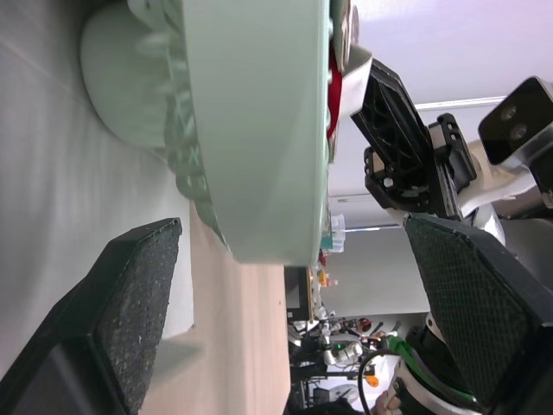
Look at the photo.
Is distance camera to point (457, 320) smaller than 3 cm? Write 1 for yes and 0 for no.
0
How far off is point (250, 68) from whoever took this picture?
~6.8 cm.
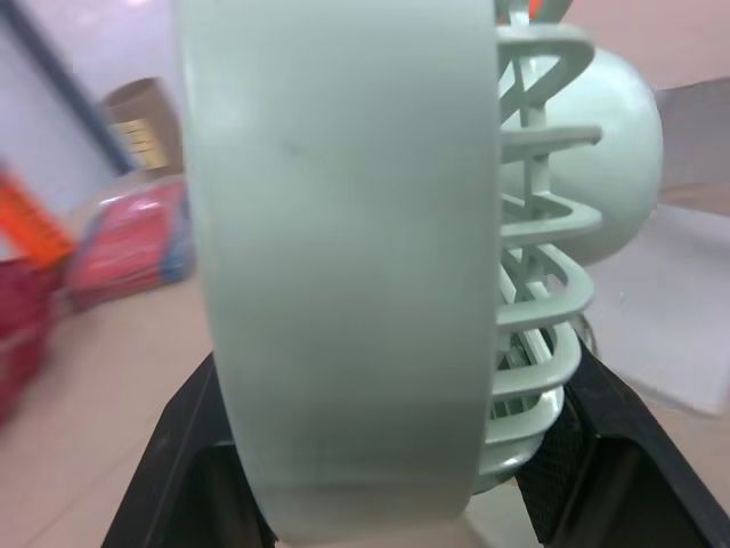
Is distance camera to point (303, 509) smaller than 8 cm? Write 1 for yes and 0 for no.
1
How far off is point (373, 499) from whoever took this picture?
~6.1 cm.
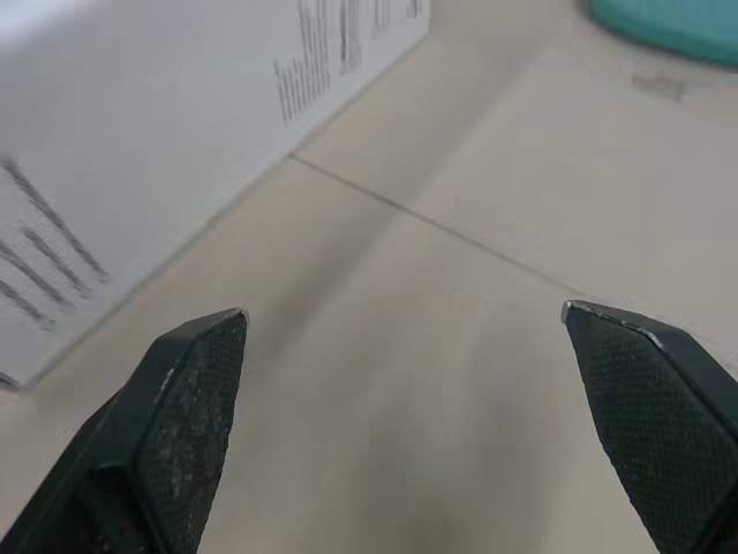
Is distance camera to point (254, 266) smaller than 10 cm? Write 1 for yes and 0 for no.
0
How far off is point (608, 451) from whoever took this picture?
~8.3 cm.
